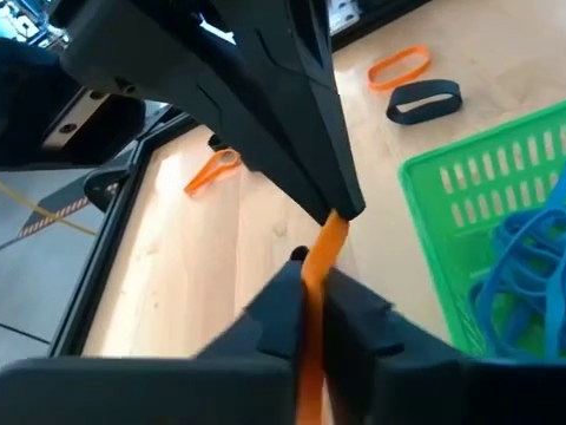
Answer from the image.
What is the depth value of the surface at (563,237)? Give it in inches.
6.3in
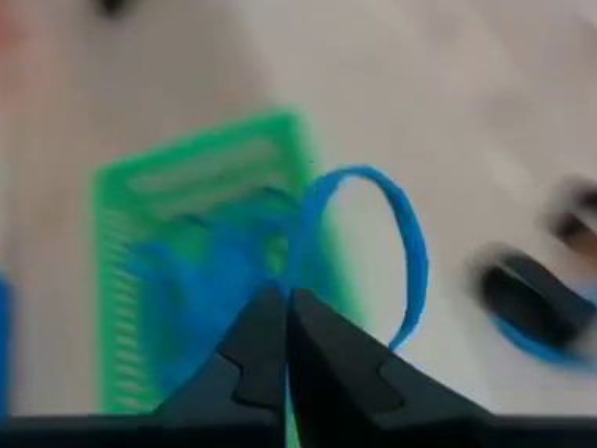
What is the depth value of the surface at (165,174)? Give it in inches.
10.3in
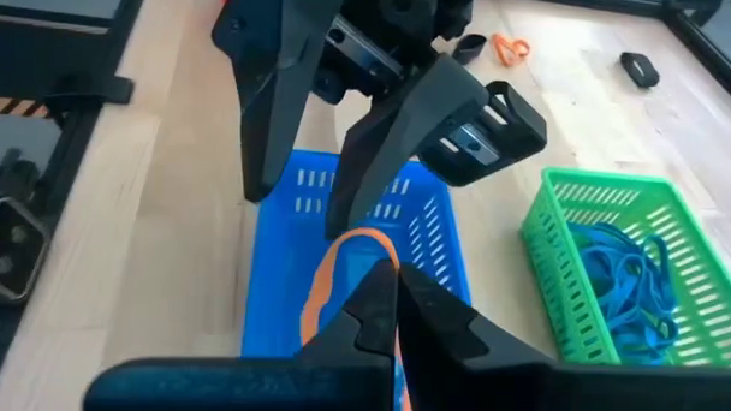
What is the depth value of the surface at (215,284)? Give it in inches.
9.5in
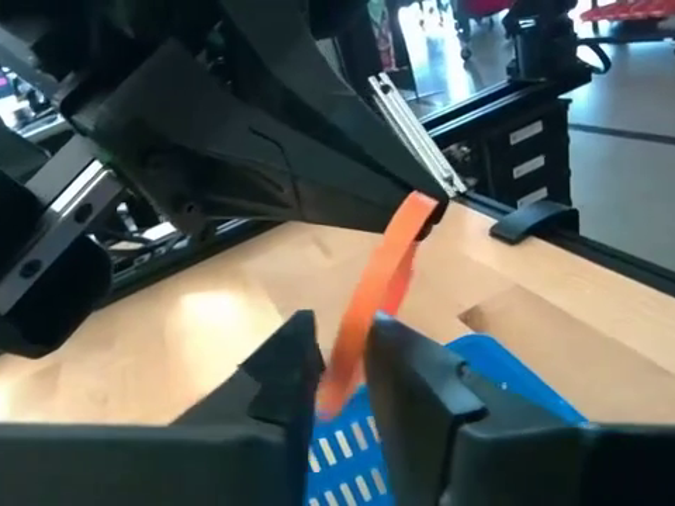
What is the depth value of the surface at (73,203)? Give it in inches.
4.6in
